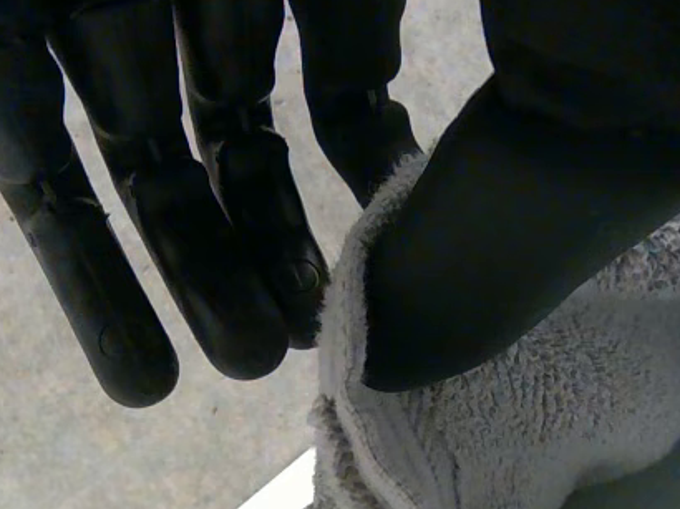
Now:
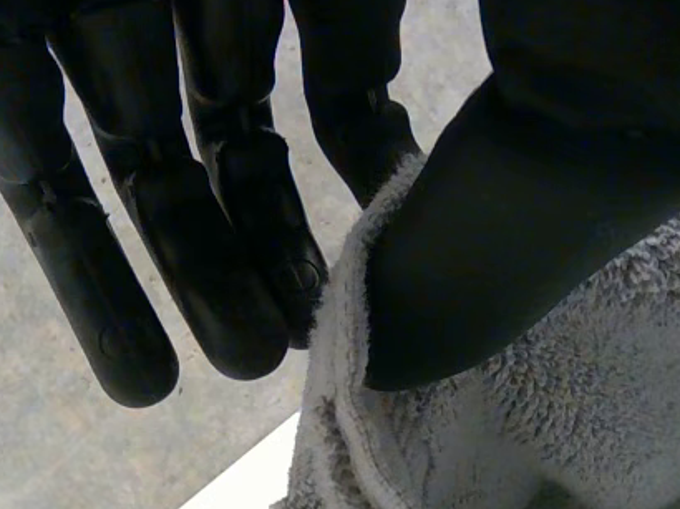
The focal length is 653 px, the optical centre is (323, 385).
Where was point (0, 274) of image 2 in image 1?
[38, 296]
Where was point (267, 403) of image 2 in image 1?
[301, 422]
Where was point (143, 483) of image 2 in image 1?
[177, 503]
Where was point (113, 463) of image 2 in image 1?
[148, 483]
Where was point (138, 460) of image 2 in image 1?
[173, 479]
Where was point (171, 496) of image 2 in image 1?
out of view
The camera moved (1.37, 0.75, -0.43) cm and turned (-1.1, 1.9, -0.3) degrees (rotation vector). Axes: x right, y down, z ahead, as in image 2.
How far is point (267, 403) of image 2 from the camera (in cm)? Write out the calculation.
In image 1: (301, 422)
Lens distortion: small
Corrected for the turn = (301, 422) rotated by (1.1, -1.9, 0.3) degrees = (279, 409)
Parallax in x = 279 - 267 = 12 px
Pixels from centre = 279 - 323 = -44 px
Depth = (focal length × move right - pixels from centre × move ahead) / parallax = (653 × 1.37 - (-44) × (-0.43)) / 12 = (894.61 - 18.92) / 12 = 875.69 / 12 = 73.0 cm
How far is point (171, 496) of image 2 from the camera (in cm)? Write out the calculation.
In image 1: out of view, so can't triangulate
Estimated depth ≈ 71.2 cm
